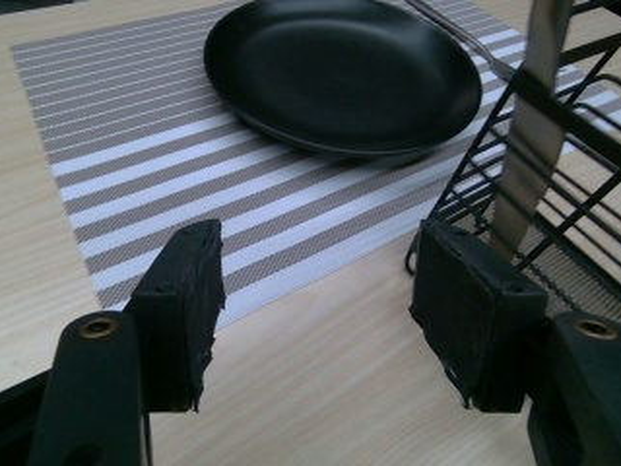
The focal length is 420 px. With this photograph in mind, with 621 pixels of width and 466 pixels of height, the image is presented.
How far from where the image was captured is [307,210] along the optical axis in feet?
0.86

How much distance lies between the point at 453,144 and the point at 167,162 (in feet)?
0.68

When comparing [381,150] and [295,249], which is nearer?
[295,249]

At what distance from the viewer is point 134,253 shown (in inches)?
8.98

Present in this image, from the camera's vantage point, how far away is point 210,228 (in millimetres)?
97

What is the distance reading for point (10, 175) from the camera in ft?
0.81

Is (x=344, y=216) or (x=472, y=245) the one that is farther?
(x=344, y=216)

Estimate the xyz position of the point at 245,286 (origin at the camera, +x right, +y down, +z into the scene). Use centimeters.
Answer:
(-3.5, 2.9, 22.6)

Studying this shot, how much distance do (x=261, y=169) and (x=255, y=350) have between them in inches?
4.81

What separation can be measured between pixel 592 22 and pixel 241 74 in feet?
1.32

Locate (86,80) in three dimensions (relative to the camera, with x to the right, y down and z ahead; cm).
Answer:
(-17.2, -11.7, 31.0)

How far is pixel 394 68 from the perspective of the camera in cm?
35.0

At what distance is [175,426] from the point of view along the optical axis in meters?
0.18

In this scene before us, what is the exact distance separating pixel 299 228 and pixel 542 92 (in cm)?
14.7

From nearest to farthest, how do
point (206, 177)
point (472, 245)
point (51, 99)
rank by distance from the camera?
point (472, 245)
point (206, 177)
point (51, 99)

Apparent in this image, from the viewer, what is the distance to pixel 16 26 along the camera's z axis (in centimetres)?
34.2

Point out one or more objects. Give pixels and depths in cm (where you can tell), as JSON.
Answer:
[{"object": "rack", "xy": [583, 183]}, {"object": "plate", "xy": [340, 66], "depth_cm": 34.5}]

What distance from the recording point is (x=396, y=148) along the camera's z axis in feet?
0.91
